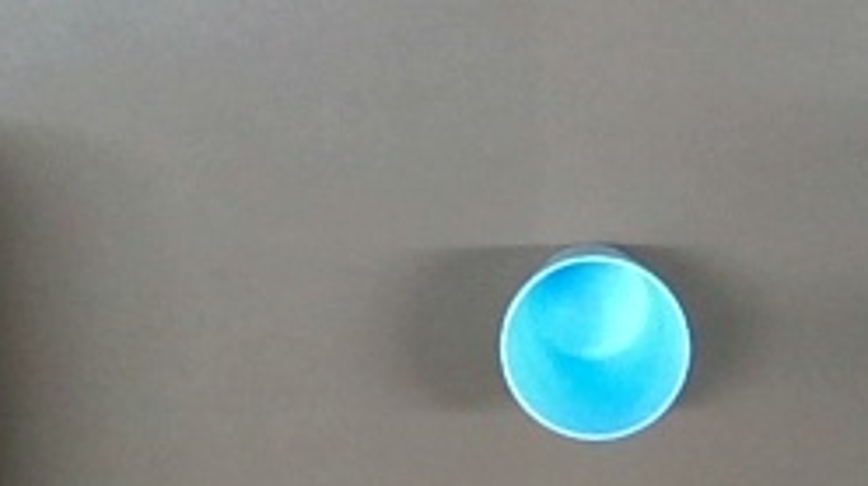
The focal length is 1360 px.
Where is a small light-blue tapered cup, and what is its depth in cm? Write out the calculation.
Position in the image: (596, 351)
Endpoints: (530, 414), (661, 283)
Apparent size = √((661 - 530)² + (414 - 283)²) = 185 px
True size ≈ 8.3 cm
Distance = focal length · true size / apparent size = 1360 · 8.3 / 185 = 61.0 cm
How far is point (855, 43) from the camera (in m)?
0.617
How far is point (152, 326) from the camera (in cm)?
64.3
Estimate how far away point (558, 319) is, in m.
0.623
